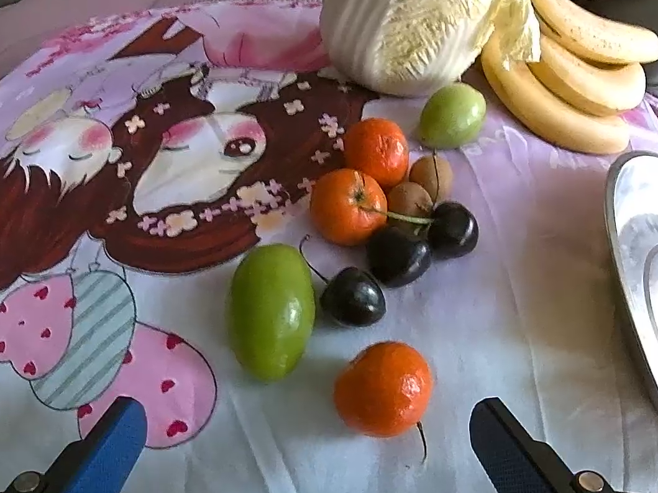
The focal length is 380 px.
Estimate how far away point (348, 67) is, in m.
0.226
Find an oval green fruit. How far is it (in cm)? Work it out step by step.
Position in the image: (271, 294)
Edges: (271, 244), (271, 380)
Span in pixels = 380 − 244 = 136 px
Actual span ≈ 5.4 cm
Depth = focal length × actual span ÷ span in pixels = 380 × 5.4 ÷ 136 = 15.1 cm
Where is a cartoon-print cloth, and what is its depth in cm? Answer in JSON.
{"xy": [51, 272], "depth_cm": 18.0}
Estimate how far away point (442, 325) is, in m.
0.164
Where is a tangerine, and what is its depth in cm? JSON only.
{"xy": [382, 395], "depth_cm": 12.6}
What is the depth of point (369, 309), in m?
0.156
